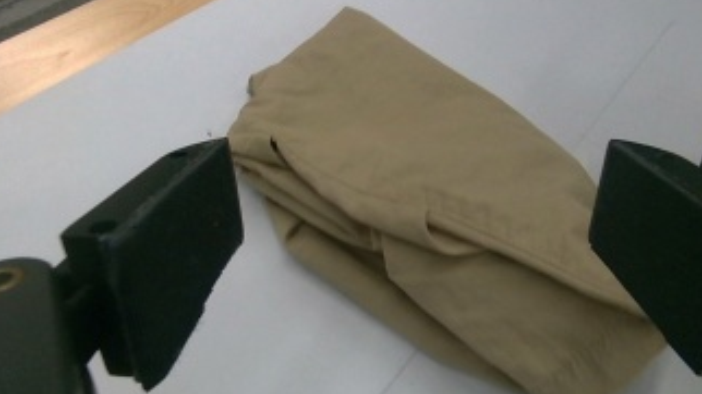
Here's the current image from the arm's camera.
Prompt: Please report the distance between the lens and the tan cloth located at [430, 199]. No need to be exact.
Response: About 0.22 meters

Prompt: What is the maximum extent of the tan cloth located at [430, 199]? No need to be exact.
Response: About 0.26 meters

Prompt: Tell me if the tan cloth located at [430, 199] would slide into a 0.23 meters opening without touching the sides. (yes/no)
Response: Yes

